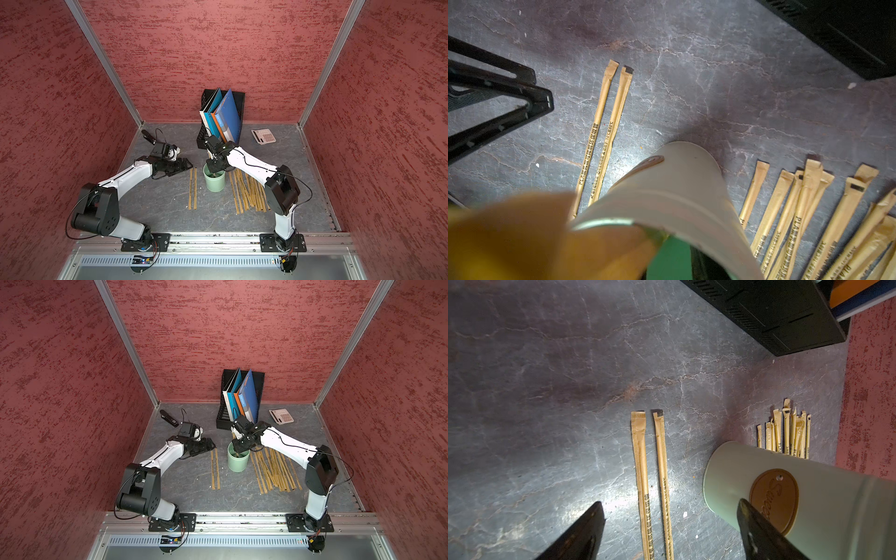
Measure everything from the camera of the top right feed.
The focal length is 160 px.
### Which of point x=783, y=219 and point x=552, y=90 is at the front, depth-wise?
Point x=783, y=219

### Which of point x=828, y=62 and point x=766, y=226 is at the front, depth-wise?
Point x=828, y=62

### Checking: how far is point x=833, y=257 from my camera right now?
About 18.6 cm

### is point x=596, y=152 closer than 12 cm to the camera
No

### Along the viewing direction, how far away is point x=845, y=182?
About 17.7 cm

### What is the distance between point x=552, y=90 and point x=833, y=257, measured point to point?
About 41.8 cm

